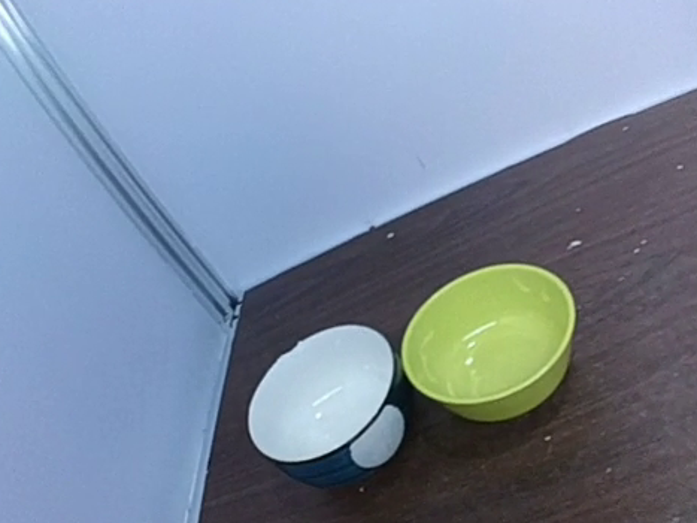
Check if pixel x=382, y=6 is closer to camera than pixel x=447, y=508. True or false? False
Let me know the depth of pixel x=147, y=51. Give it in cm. 50.5
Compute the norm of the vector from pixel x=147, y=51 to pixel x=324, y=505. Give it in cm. 49.2
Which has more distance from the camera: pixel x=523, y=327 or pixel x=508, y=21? pixel x=508, y=21
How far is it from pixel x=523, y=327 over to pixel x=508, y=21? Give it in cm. 34.7
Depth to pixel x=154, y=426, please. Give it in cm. 44.8
